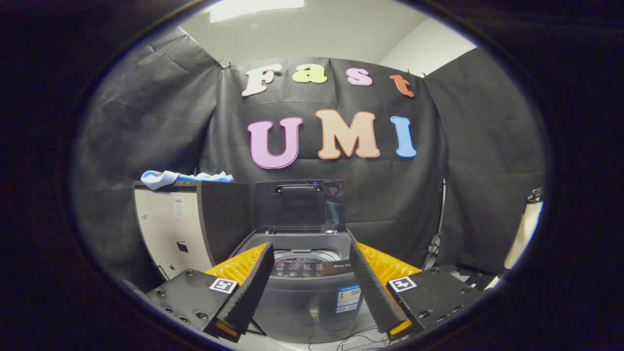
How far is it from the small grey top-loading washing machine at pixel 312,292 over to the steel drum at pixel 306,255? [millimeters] approx 239 millimeters
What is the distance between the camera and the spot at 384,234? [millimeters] Close to 772 millimeters.
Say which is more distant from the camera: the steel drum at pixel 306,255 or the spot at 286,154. I'd go with the spot at 286,154.
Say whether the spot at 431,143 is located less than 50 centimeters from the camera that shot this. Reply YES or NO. NO
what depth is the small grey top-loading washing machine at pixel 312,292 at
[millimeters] Its depth is about 278 millimeters.
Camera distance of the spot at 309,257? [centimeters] About 50.4 centimeters.
